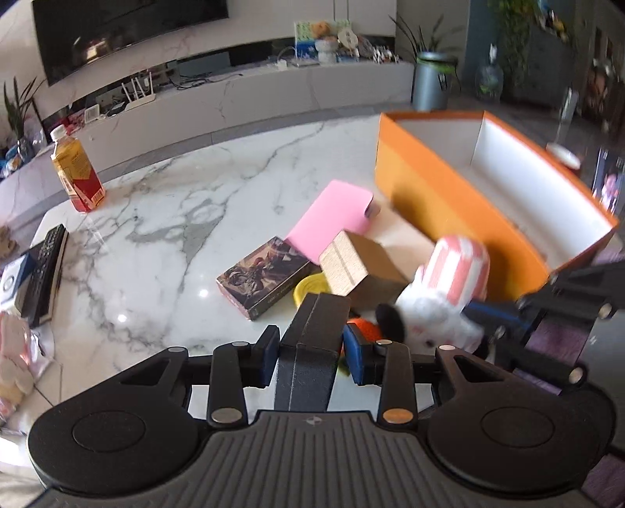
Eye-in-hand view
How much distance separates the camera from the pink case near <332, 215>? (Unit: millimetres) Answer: Around 330 mm.
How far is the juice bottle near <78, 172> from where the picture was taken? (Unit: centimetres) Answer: Depth: 39.0 cm.
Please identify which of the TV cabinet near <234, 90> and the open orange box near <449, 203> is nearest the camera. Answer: The open orange box.
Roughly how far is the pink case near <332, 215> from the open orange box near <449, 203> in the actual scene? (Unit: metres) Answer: Looks like 0.131 m.
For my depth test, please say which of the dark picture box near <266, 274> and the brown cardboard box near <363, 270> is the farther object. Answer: The dark picture box is further.
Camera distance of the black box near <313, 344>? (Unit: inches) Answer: The black box near <313, 344> sits about 5.0 in away.
